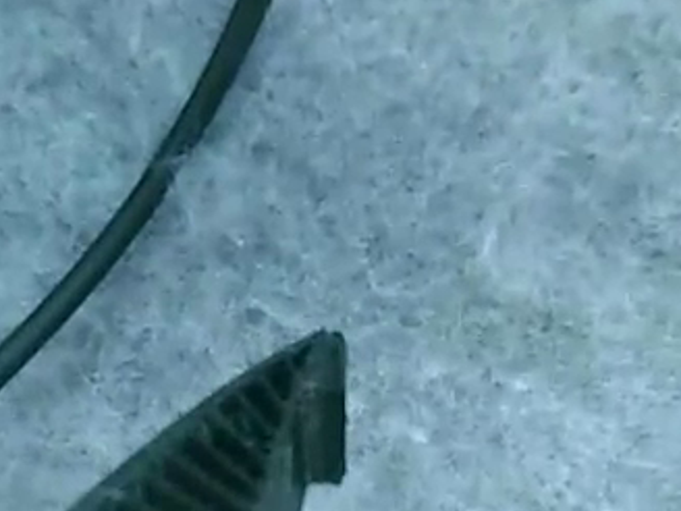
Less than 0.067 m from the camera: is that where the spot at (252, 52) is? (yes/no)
no
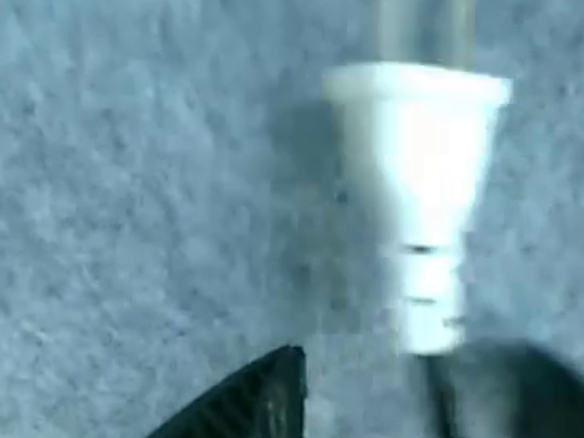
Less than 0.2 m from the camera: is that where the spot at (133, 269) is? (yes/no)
yes
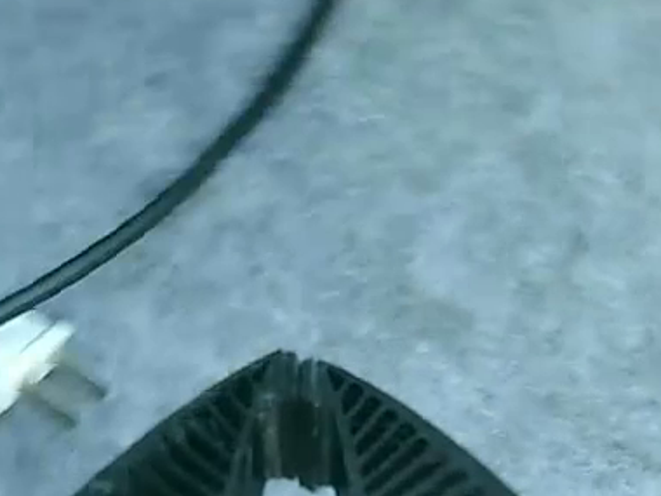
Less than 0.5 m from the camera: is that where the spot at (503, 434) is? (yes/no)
yes
